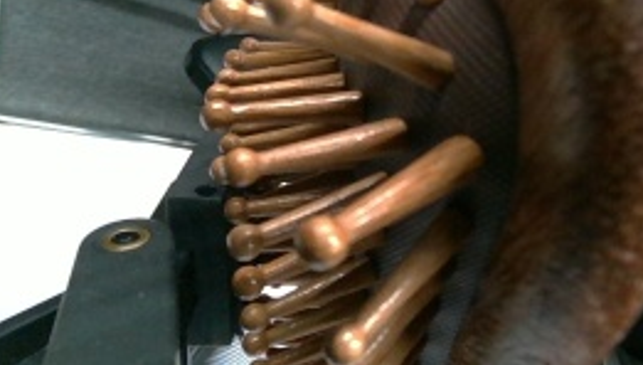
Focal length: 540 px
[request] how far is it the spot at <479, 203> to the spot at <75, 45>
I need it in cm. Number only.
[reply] 161.3
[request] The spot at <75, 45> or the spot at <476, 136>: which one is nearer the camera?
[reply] spot at <476, 136>
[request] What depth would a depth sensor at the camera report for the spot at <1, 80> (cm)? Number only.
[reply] 126.3
